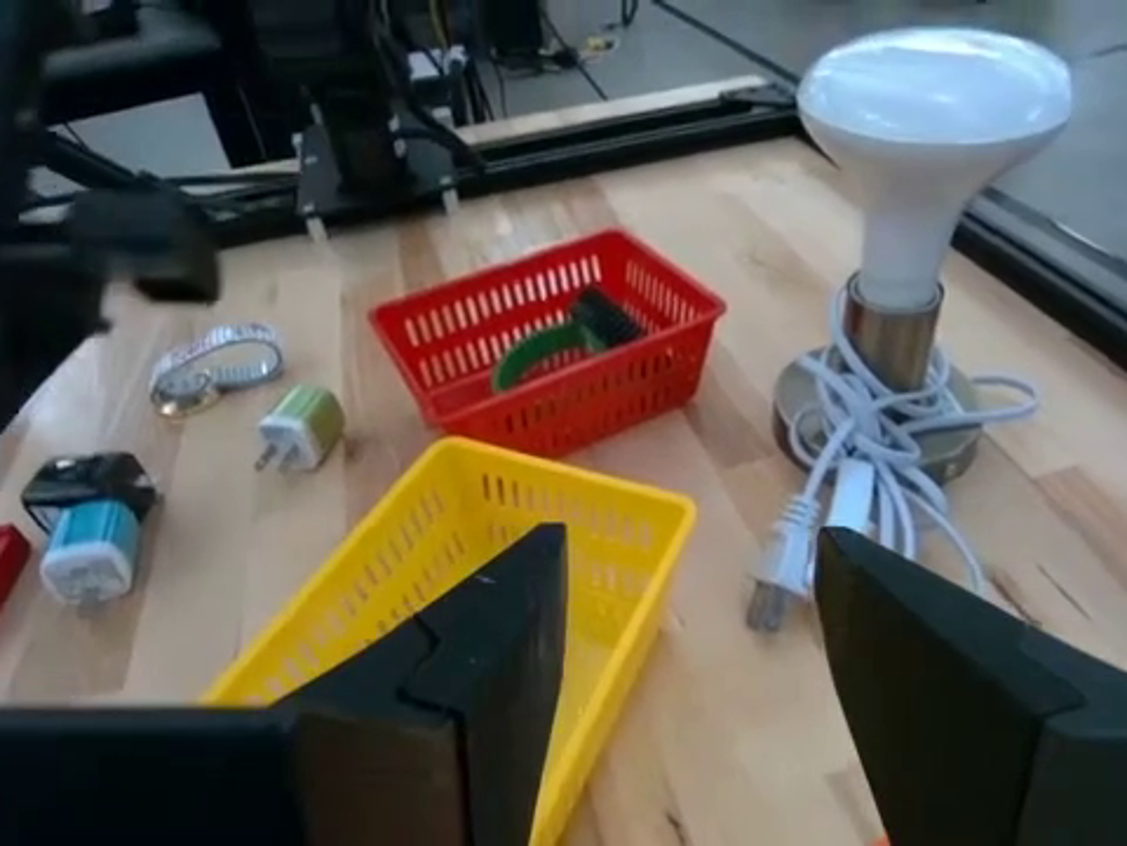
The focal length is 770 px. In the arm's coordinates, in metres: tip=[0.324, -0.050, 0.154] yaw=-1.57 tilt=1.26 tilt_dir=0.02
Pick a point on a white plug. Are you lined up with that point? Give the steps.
White plug: at (301, 428)
Spot straight below the gripper: below the image
Offset right in the image ≈ -0.179 m
Offset up in the image ≈ 0.220 m
Image right, in the arm's axes = (cos(yaw), sin(yaw)) = (cos(-1.57), sin(-1.57)) = (0.001, -1.000)
Image up, in the arm's axes = (-sin(yaw), cos(yaw)) = (1.000, 0.001)
Move = offset right · image right + offset up · image up = -0.179 · (0.001, -1.000) + 0.220 · (1.000, 0.001) = (0.220, 0.179) m
Goal = tip + move = (0.324, -0.050) + (0.220, 0.179) = (0.544, 0.129) m
Length of the move = √(0.220² + 0.179²) = 0.284 m
Lined up (within 0.02 m)? 0.284 ≥ 0.02, so no
